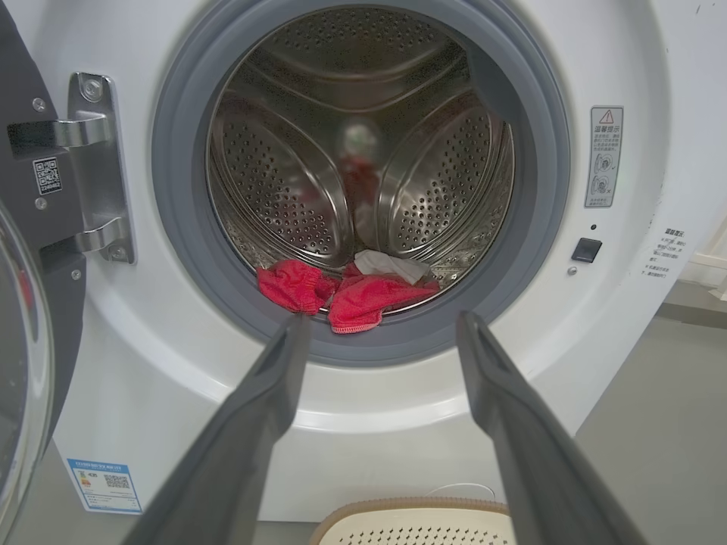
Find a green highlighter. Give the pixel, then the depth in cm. no green highlighter in this image
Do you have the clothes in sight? yep
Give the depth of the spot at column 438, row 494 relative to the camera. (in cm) around 45.5 cm
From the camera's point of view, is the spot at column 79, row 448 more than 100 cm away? nope
